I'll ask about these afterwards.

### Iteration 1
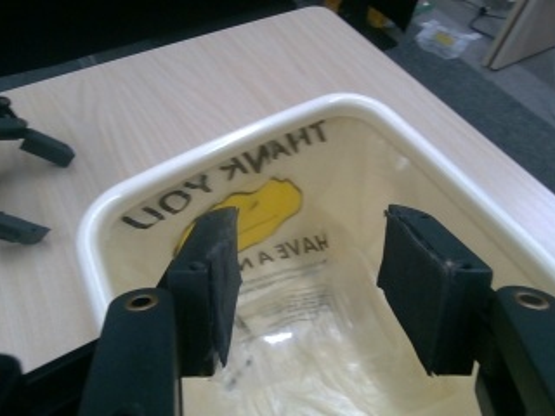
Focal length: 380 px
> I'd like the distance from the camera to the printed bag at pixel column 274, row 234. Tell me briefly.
Close to 10.4 inches.
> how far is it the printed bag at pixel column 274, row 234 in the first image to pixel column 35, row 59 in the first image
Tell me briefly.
They're about 43.8 inches apart.
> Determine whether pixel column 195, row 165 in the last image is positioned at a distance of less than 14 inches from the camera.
Yes

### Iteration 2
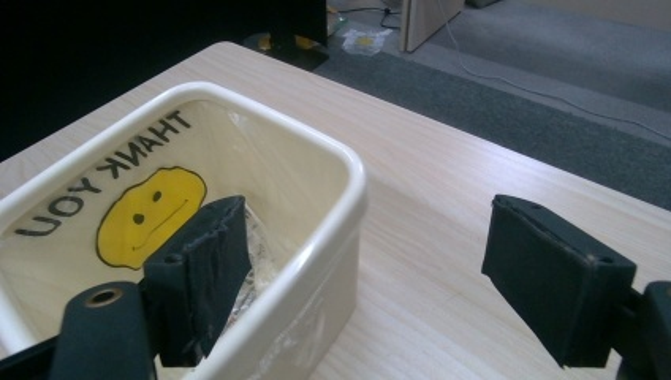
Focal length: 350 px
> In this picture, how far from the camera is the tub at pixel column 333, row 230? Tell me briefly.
The camera is 5.9 inches from the tub at pixel column 333, row 230.
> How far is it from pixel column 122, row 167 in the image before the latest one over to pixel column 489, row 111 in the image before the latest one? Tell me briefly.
Just about 53.7 inches.
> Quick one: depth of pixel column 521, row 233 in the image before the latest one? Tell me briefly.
It's roughly 5.9 inches from the lens.
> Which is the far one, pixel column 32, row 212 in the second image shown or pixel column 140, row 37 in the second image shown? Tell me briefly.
Pixel column 140, row 37 in the second image shown is the farther one.
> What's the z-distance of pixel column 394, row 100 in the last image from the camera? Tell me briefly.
About 55.5 inches.
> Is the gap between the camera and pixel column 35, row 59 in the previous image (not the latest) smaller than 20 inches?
No
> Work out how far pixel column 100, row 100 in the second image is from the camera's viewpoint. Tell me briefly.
Close to 41.8 inches.
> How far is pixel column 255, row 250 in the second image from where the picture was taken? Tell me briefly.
The camera is 12.0 inches from pixel column 255, row 250 in the second image.
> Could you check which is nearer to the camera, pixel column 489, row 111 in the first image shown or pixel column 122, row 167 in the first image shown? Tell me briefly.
The nearer one is pixel column 122, row 167 in the first image shown.
